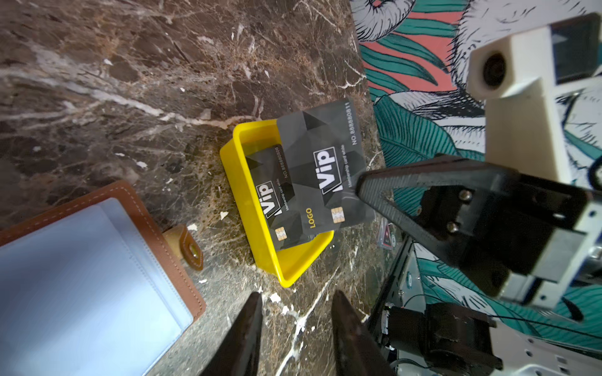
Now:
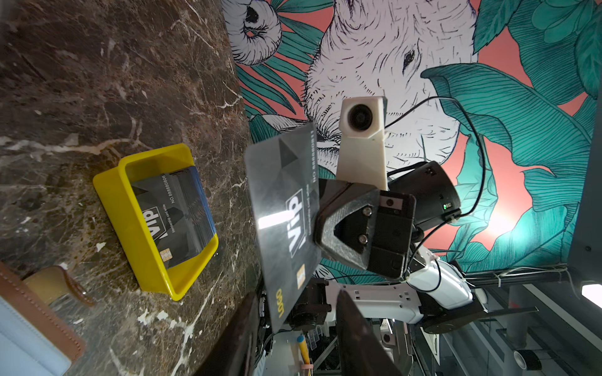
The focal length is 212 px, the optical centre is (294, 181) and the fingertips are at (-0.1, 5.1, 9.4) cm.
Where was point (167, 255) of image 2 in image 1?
[282, 234]
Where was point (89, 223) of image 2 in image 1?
[216, 191]
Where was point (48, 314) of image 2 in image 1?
[178, 268]
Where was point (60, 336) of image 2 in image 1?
[186, 291]
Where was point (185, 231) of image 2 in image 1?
[298, 211]
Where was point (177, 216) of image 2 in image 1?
[290, 192]
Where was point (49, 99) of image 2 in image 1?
[190, 79]
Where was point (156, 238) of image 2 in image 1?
[271, 214]
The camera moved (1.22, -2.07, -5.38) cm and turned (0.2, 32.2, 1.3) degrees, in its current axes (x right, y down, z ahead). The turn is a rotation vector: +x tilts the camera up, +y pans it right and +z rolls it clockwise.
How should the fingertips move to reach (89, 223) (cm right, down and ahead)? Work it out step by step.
In image 1: (216, 191)
Lens distortion: small
Without the rotation = (216, 191) rotated by (-0.2, -32.2, -1.3) degrees = (19, 202)
Shift in x = 19 - 89 = -70 px
Pixels from centre = 19 - 294 = -275 px
Depth = (focal length * move right - pixels from centre * move ahead) / shift = (212 * 1.22 - (-275) * (-5.38)) / (-70) = (258.64 - 1479.5) / (-70) = -1220.86 / (-70) = 17.4 cm
Right of the camera ≈ -16.9 cm
Down from the camera ≈ 3.3 cm
From the fingertips = (right, down, depth) - fingertips = (-16.9, 3.3, 17.4) - (-0.1, 5.1, 9.4) = (-16.8, -1.8, 8.0) cm
Between the fingers? no
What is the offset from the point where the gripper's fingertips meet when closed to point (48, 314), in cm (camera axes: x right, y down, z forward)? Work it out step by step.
In image 1: (178, 268)
Lens distortion: small
Without the rotation = (178, 268) rotated by (-0.2, -32.2, -1.3) degrees = (-82, 345)
Shift in x = -82 - 48 = -130 px
Pixels from centre = -82 - 294 = -376 px
Depth = (focal length * move right - pixels from centre * move ahead) / shift = (212 * 1.22 - (-376) * (-5.38)) / (-130) = (258.64 - 2022.88) / (-130) = -1764.24 / (-130) = 13.6 cm
Right of the camera ≈ -15.9 cm
Down from the camera ≈ 8.1 cm
From the fingertips = (right, down, depth) - fingertips = (-15.9, 8.1, 13.6) - (-0.1, 5.1, 9.4) = (-15.8, 3.0, 4.2) cm
Between the fingers? no
